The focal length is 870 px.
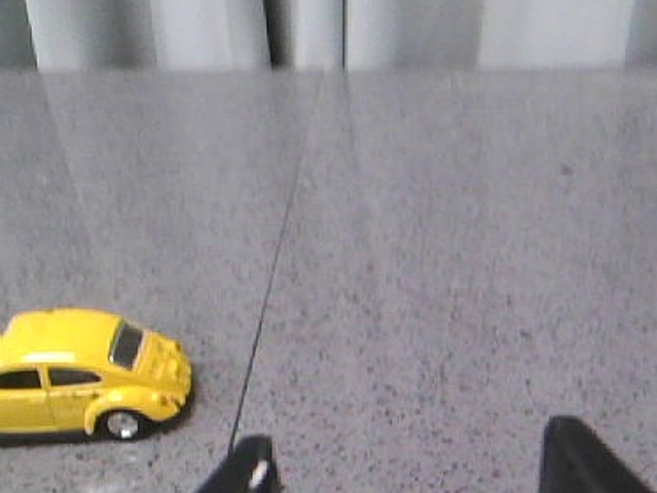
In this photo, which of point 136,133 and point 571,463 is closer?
point 571,463

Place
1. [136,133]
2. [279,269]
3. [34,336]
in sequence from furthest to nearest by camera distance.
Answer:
1. [136,133]
2. [279,269]
3. [34,336]

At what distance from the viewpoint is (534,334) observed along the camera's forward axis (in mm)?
393

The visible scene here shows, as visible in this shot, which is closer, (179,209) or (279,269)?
(279,269)

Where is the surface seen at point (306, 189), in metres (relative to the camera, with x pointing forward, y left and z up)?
(0.530, 0.013, 0.034)

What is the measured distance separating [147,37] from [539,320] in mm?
469

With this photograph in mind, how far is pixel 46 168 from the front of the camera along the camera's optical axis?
0.571m

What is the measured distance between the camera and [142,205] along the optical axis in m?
0.523

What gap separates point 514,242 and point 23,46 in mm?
500

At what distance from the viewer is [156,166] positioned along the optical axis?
566 mm

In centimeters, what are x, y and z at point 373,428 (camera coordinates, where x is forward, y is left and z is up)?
(34.9, -1.8, -7.3)

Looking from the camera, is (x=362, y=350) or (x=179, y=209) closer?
(x=362, y=350)

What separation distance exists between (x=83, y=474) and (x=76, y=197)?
0.233 meters

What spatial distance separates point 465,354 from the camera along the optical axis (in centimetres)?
38.4

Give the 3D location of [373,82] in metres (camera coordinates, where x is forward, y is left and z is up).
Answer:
(0.681, -0.035, 0.128)

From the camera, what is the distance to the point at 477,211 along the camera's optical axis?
495mm

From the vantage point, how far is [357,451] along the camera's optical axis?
33.8cm

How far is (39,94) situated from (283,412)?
424mm

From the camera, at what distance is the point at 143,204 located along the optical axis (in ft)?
1.722

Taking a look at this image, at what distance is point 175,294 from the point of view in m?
0.441

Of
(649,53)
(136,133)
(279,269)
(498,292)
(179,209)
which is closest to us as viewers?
(498,292)

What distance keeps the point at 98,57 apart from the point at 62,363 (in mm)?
451

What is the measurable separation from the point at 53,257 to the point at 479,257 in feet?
0.742
